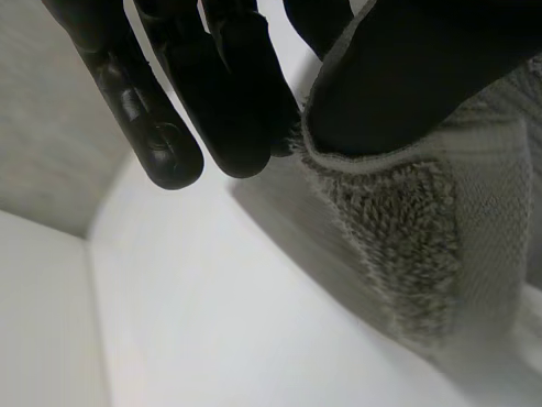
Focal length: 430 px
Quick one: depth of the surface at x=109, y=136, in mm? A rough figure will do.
713 millimeters
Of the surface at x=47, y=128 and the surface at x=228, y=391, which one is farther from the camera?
The surface at x=47, y=128
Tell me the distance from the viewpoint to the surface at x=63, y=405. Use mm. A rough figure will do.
421 millimeters
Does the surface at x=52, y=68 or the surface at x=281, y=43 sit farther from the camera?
The surface at x=52, y=68
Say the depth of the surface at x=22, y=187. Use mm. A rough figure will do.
689 millimeters
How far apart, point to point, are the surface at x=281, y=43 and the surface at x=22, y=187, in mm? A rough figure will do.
472 millimeters
